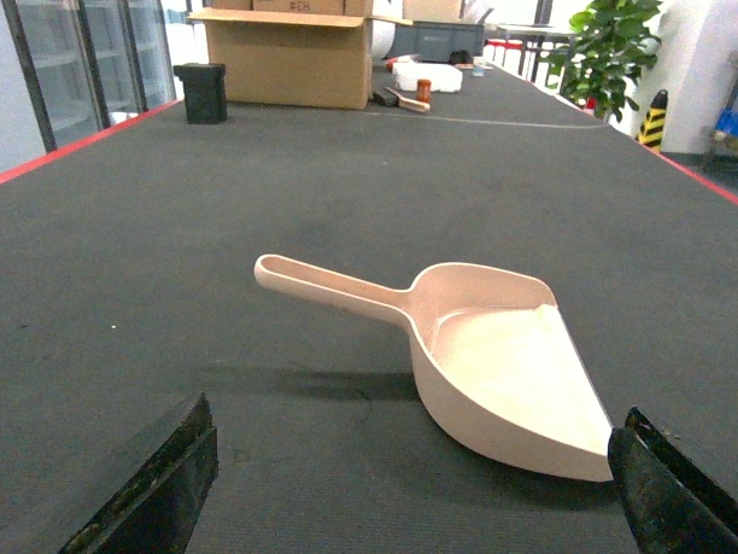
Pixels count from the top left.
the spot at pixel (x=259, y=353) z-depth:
43.6 cm
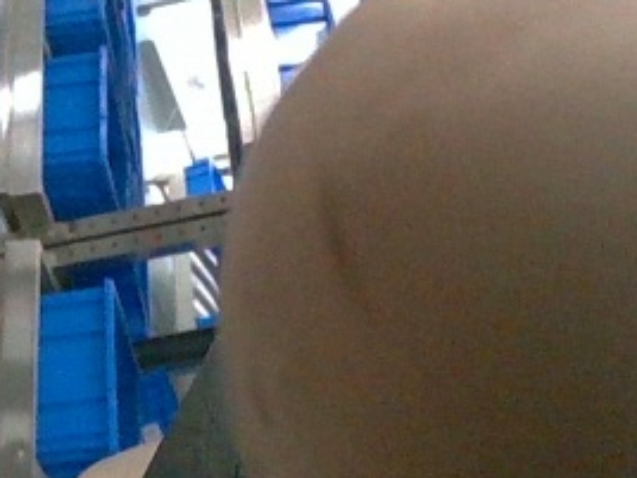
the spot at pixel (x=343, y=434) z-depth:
6.3 cm
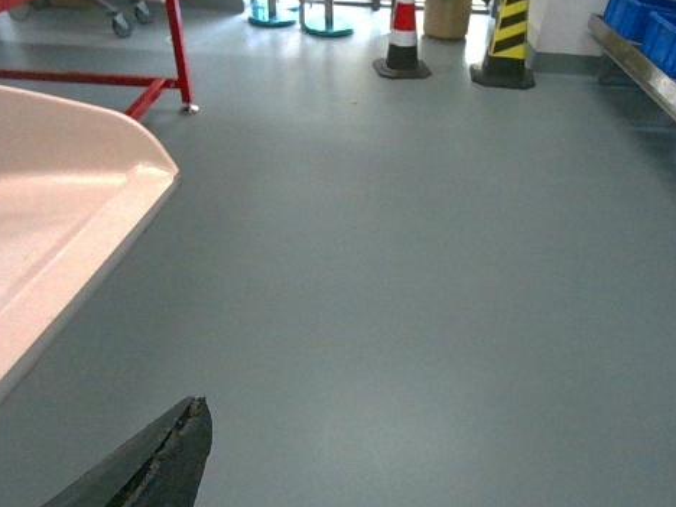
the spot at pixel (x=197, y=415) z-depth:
9.6 cm
